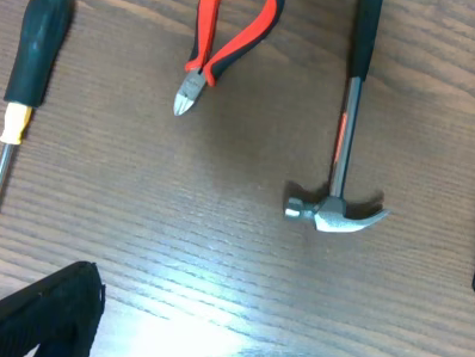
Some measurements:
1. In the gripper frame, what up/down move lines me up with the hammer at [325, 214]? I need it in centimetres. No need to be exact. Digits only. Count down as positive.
+7
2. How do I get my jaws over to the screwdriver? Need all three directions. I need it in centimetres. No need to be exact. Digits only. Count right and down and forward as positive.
(-15, -4, +18)
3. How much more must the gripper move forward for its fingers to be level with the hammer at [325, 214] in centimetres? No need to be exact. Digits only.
13
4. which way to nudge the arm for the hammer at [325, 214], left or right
right
